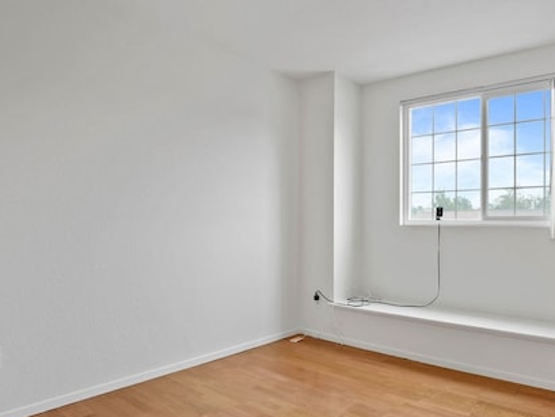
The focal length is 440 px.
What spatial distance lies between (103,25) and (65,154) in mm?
905

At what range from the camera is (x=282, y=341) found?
13.4 ft

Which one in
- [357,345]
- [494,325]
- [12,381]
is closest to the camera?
[12,381]

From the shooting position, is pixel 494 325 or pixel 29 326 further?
pixel 494 325

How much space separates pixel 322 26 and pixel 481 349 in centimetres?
261

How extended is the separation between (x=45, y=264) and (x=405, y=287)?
118 inches

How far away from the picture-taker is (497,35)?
322 cm

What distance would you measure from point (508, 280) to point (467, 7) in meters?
2.13

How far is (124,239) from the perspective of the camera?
307cm

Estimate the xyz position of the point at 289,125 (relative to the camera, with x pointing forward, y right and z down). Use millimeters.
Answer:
(4344, 127, -809)

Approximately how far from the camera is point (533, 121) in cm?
350

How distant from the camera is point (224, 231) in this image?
146 inches

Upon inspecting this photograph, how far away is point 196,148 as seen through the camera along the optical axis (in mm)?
3521

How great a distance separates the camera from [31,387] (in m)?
2.61

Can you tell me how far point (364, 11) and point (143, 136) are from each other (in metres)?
1.74

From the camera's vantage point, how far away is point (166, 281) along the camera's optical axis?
3301 millimetres

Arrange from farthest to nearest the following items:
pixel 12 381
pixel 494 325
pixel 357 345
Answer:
pixel 357 345 > pixel 494 325 > pixel 12 381

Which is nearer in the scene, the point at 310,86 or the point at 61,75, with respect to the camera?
the point at 61,75

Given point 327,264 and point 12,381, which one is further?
point 327,264

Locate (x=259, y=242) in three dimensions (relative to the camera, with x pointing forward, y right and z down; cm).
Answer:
(402, -15, 31)

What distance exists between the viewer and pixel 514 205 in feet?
11.8

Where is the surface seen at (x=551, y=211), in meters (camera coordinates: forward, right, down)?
(3.28, 2.11, 0.02)

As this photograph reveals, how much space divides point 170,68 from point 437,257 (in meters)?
2.78
